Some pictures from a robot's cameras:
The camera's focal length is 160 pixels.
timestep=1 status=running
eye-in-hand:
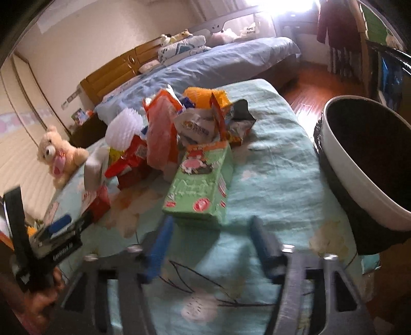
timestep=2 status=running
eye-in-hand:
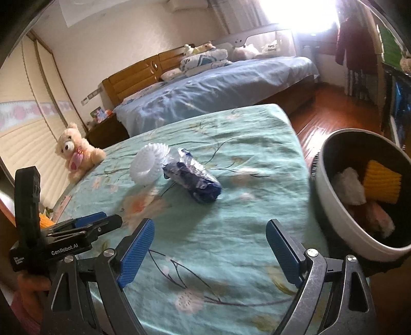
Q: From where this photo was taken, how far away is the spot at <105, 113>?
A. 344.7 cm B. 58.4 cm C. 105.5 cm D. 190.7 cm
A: D
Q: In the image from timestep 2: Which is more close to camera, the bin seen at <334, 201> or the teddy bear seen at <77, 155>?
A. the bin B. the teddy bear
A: A
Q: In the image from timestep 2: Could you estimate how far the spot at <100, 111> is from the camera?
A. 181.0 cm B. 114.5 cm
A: A
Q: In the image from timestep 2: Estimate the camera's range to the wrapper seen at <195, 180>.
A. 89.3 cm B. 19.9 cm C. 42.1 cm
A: B
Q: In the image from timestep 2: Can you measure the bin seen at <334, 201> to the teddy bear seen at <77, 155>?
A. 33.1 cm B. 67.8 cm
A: B
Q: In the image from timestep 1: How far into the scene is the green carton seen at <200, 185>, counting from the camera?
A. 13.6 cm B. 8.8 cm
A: A
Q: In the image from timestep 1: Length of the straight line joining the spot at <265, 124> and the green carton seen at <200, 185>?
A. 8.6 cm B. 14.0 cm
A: B
